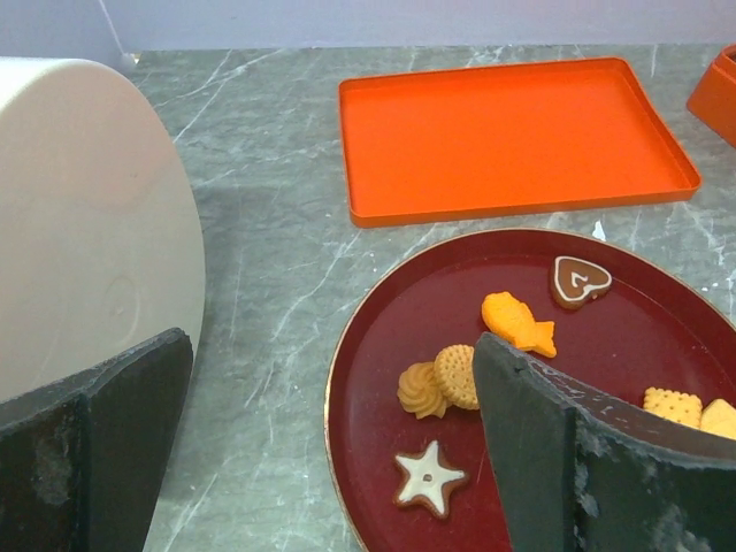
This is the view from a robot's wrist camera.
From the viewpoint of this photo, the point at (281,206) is 47 cm away.
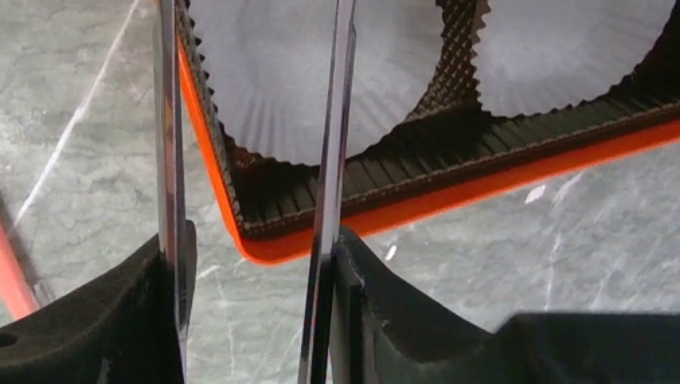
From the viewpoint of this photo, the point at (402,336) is 8 cm away.
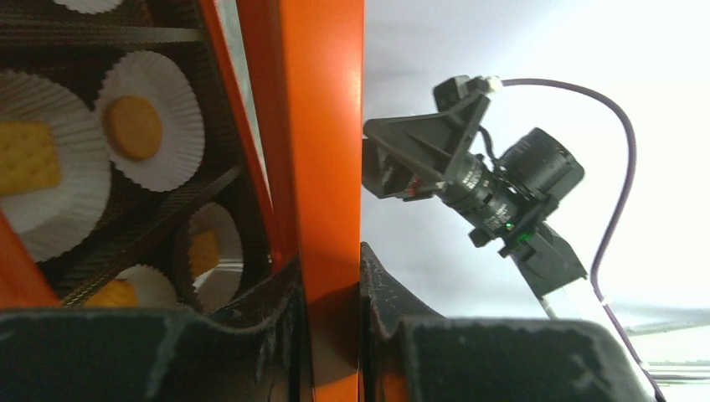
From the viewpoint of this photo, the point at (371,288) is 9 cm away.
